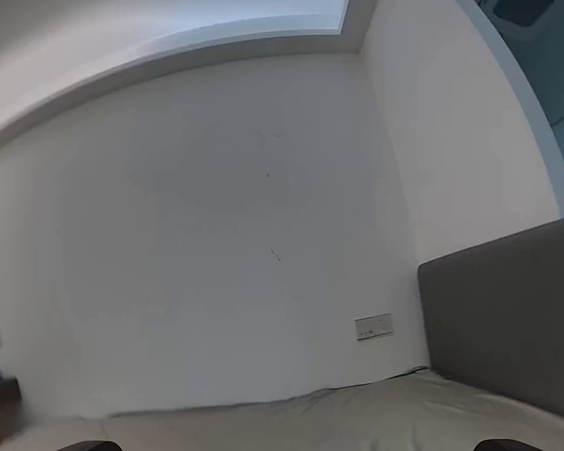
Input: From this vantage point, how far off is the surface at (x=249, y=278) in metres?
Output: ~1.32m
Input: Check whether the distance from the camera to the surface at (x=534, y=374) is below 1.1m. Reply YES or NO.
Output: YES
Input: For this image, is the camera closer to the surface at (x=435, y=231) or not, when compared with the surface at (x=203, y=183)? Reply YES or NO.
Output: YES
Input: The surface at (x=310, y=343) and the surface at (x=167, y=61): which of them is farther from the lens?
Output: the surface at (x=167, y=61)
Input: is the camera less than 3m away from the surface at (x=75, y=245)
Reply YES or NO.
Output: YES
